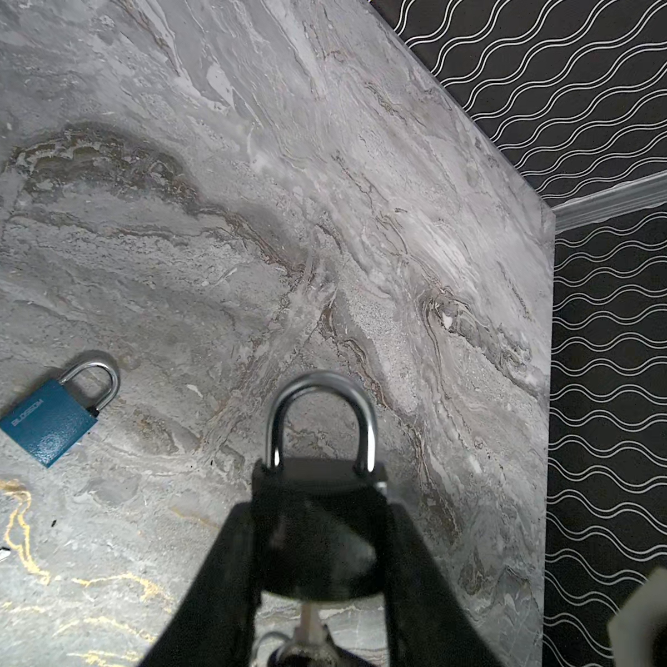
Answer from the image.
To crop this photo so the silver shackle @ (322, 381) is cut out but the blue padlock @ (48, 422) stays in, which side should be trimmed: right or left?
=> Right.
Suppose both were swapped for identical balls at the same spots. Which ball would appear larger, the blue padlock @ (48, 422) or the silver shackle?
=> The silver shackle.
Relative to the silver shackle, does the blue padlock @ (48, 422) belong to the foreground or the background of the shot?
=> The background.
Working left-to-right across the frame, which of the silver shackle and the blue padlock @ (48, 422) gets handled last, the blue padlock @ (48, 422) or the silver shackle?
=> The silver shackle.
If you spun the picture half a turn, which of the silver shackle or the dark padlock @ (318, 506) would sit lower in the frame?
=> The silver shackle.
